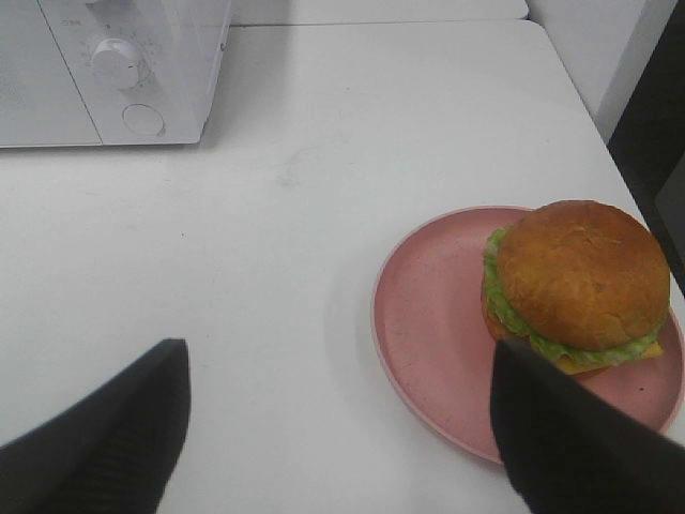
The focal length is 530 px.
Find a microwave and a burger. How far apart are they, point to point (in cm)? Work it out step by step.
Microwave: pixel (118, 75), depth ≈ 43.5 cm
Burger: pixel (579, 282), depth ≈ 31.3 cm
Offset in the image plane ≈ 35.5 cm
Depth offset = 43.5 - 31.3 = 12.2 cm
Total distance = √(offset in the image plane² + depth offset²) = √(35.5² + 12.2²) = 37.5 cm
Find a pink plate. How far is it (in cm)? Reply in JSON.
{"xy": [429, 310], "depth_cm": 40.0}
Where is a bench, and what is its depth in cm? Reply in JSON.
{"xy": [214, 269], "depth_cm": 43.1}
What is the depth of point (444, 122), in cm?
54.6
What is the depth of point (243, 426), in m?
0.348
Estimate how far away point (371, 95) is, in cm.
57.8
